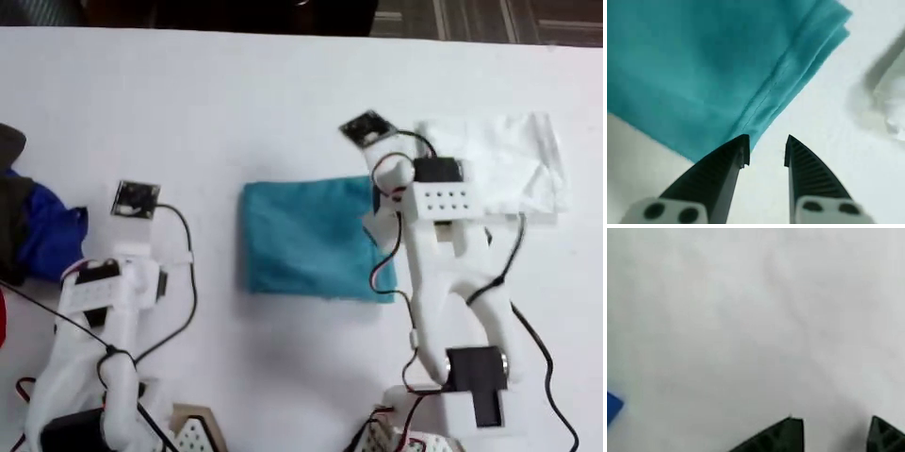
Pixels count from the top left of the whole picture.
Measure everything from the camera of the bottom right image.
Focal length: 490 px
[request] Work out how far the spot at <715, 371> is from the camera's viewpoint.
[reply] 15.6cm
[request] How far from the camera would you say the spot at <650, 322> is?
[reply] 15.9cm
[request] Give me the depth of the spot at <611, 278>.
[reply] 16.1cm
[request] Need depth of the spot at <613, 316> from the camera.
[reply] 16.1cm
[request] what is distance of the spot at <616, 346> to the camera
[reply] 16.2cm
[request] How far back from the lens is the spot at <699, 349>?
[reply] 15.7cm
